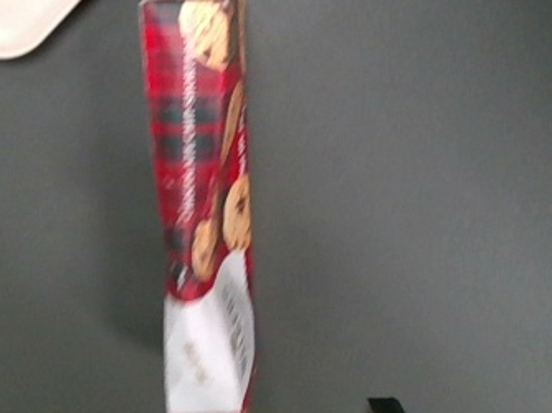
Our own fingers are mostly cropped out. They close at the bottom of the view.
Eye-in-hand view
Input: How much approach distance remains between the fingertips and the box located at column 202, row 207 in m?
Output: 0.153 meters.
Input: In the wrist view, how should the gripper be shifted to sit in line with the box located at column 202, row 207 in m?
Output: 0.004 meters right, 0.023 meters up.
